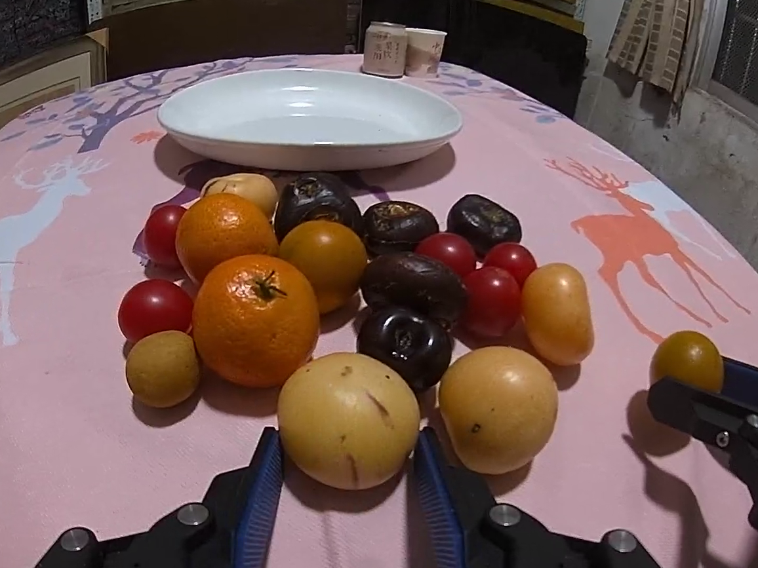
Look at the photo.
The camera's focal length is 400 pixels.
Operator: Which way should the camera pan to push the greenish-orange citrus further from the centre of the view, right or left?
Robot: left
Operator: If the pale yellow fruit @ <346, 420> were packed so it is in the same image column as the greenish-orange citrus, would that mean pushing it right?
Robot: yes
